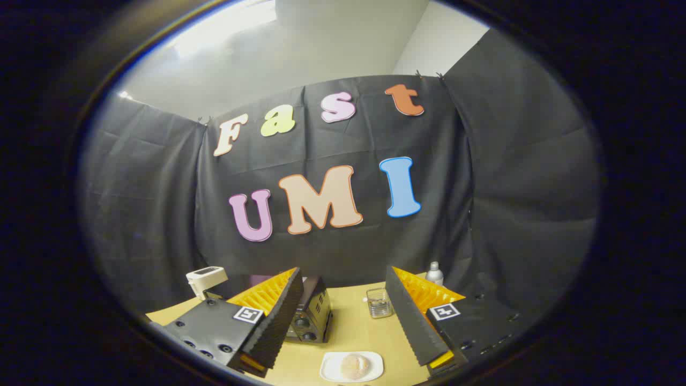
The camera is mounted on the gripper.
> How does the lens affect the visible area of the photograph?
The view is confined to a rounded area surrounded by black, as is typical of a fisheye lens.
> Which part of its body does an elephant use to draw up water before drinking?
Its trunk.
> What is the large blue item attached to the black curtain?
It is a decorative capital letter I.
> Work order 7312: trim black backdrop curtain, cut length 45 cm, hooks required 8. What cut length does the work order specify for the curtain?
The work order specifies a cut length of 45 cm.
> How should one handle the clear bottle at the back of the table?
Grip it gently and keep it upright.
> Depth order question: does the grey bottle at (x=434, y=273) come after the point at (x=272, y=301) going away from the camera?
yes
